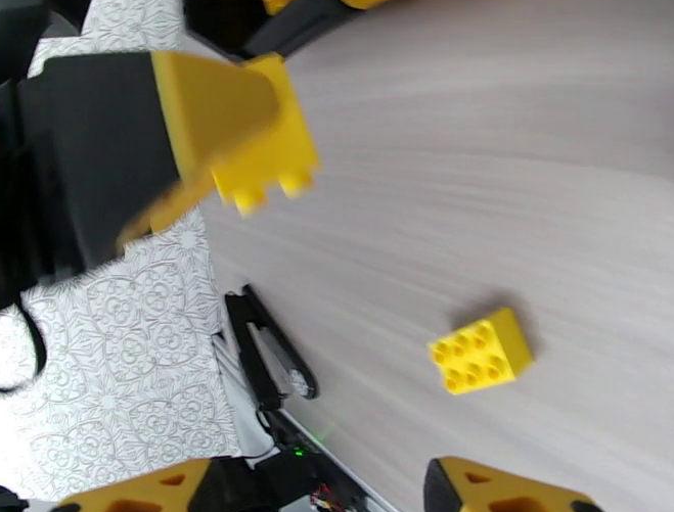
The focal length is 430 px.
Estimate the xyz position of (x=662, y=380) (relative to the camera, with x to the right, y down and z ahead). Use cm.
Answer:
(13.6, 5.1, 13.2)

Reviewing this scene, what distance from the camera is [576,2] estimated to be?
0.124 m

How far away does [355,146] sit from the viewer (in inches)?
10.42

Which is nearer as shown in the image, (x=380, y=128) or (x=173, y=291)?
(x=380, y=128)

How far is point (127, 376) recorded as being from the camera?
62.7 cm

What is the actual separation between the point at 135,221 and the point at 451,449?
0.246 metres

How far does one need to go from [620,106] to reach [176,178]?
153 mm

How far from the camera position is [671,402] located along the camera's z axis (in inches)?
5.06

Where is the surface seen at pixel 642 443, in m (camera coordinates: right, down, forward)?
(0.141, 0.084, 0.142)

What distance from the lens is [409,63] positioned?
0.684 feet

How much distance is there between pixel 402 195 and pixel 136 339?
0.552 meters

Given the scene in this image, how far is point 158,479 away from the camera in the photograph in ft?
0.241

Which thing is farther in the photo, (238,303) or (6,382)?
(6,382)

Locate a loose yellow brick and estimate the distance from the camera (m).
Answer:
(482,350), 0.194 m

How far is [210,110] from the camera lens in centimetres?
10.5

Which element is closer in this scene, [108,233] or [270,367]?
[108,233]

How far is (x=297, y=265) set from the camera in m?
0.371

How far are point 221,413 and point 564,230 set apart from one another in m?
0.726
